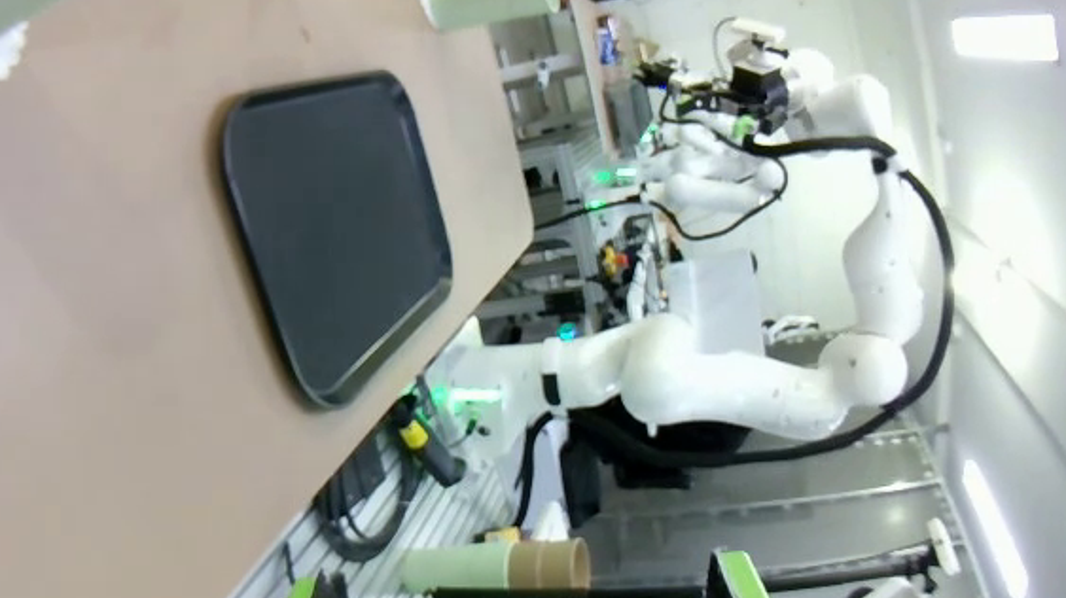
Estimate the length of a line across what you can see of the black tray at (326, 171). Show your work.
Physical size ≈ 26.0 cm
Edge pixels: (302, 86), (379, 365)
Size in pixels = √((379 − 302)² + (365 − 86)²) = 289 px
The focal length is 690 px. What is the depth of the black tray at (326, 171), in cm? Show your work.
Distance = focal length × physical size / size in pixels = 690 × 26.0 / 289 = 62.1 cm
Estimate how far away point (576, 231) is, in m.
2.424
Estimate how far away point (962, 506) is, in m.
3.170
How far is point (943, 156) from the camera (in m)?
3.294
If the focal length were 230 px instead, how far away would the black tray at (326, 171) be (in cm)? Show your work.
Distance = focal length × physical size / size in pixels = 230 × 26.0 / 289 = 20.7 cm
